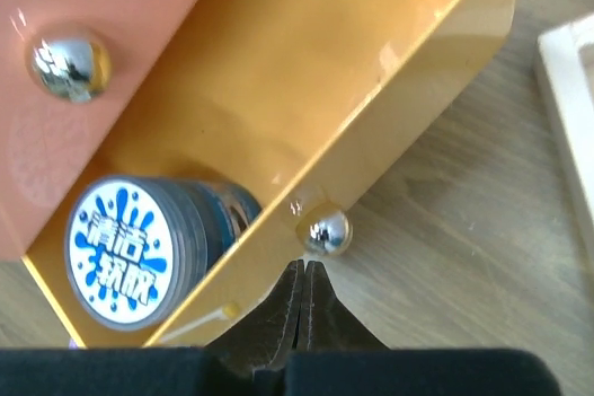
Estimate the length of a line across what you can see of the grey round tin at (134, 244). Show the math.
Physical span ≈ 7.2 cm
Opposite edges: (82, 305), (189, 182)
Apparent span = √((189 - 82)² + (305 - 182)²) = 163 px
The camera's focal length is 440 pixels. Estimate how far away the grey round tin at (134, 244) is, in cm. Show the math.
Depth = focal length × physical span / apparent span = 440 × 7.2 / 163 = 19.4 cm
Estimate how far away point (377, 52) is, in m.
0.229
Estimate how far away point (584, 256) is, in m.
0.266
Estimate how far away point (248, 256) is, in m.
0.173
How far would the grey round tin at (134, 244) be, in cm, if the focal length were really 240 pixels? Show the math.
Depth = focal length × physical span / apparent span = 240 × 7.2 / 163 = 10.6 cm
